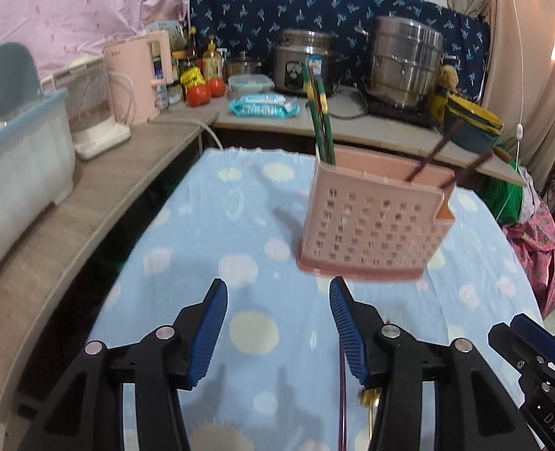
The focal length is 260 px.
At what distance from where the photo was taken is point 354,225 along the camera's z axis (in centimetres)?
26.5

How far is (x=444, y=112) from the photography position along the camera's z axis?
707 millimetres

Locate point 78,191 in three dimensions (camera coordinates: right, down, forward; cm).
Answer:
(-35.1, -5.6, 35.0)

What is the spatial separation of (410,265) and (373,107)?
0.65m

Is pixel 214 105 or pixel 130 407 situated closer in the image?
pixel 130 407

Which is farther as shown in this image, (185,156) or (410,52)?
(410,52)

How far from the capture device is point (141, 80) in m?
0.51

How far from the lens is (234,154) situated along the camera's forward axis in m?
0.53

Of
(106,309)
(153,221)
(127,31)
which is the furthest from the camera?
(127,31)

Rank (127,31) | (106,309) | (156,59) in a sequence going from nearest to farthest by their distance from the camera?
1. (106,309)
2. (156,59)
3. (127,31)

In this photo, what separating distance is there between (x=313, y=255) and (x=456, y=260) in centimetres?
25.5

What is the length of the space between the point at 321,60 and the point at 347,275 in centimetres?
78.3

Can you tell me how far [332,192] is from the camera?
24.8cm

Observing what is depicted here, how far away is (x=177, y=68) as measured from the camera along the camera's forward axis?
2.667 ft

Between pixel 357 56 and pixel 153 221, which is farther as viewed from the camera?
pixel 357 56

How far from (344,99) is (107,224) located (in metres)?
0.93

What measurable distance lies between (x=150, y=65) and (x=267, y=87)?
1.251 feet

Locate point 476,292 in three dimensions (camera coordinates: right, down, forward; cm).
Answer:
(30.4, 10.6, 29.6)

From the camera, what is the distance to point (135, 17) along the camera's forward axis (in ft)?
1.97

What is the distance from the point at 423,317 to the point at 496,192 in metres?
0.86

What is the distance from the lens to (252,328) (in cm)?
26.1

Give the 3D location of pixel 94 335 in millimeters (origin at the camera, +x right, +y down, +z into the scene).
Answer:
(-216, 133, 225)

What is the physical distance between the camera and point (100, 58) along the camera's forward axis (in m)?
0.37
